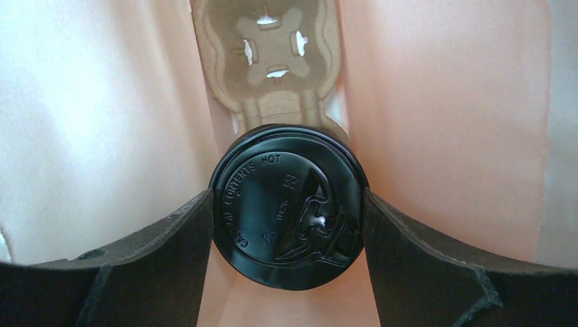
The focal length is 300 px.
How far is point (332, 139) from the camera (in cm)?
13.5
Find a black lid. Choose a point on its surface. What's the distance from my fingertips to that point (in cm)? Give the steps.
Where the fingertips would meet: at (288, 197), depth ≈ 14.9 cm
Black lid: at (290, 180), depth ≈ 13.8 cm
Forward = object depth - fingertip depth = 13.8 - 14.9 = -1.1 cm
Right of the fingertips ≈ 0.1 cm
Down from the fingertips ≈ -0.9 cm
Straight-line distance = √(forward² + right² + down²) = √((-1.1)² + 0.1² + (-0.9)²) = 1.4 cm
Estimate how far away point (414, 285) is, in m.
0.08
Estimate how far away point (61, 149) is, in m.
0.20
